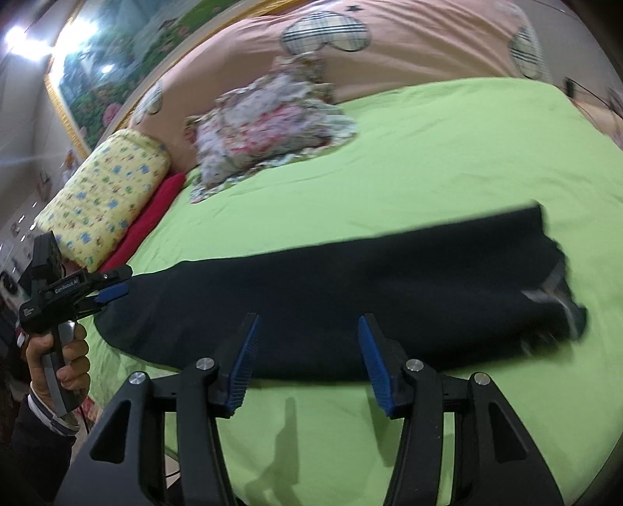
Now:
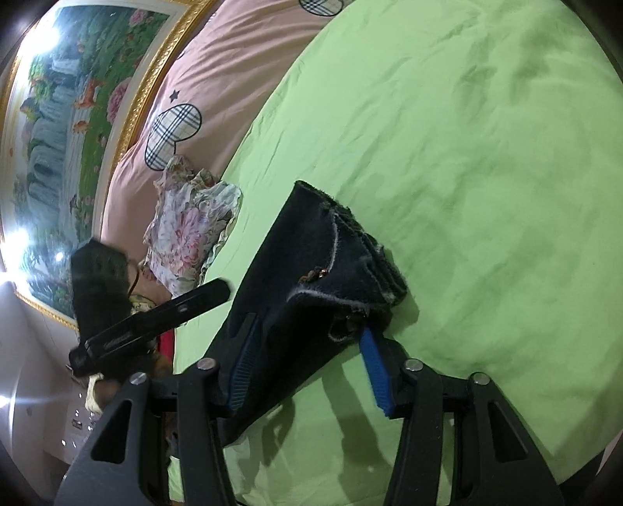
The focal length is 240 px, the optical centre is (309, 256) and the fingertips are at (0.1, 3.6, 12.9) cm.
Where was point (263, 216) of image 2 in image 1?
[383, 173]
